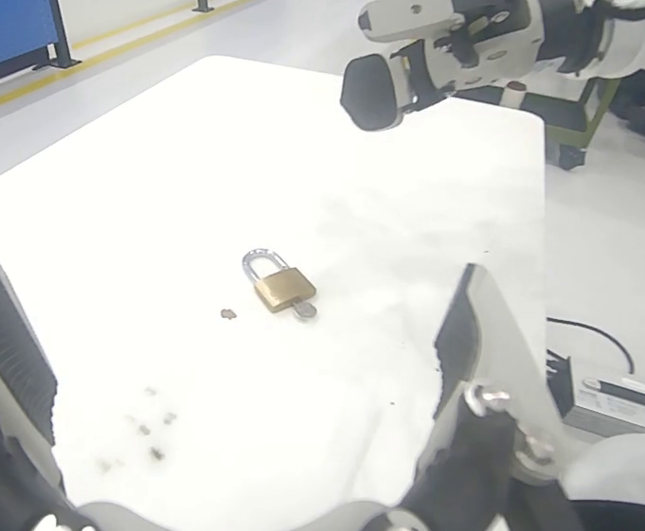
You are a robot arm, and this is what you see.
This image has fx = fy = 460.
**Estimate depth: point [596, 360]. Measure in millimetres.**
1188 mm

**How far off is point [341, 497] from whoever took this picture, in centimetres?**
27.8 cm

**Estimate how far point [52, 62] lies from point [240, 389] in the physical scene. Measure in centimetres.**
266.6 cm

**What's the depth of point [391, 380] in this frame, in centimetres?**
34.7 cm

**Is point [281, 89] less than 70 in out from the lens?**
Yes

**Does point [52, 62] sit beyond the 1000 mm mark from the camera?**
Yes

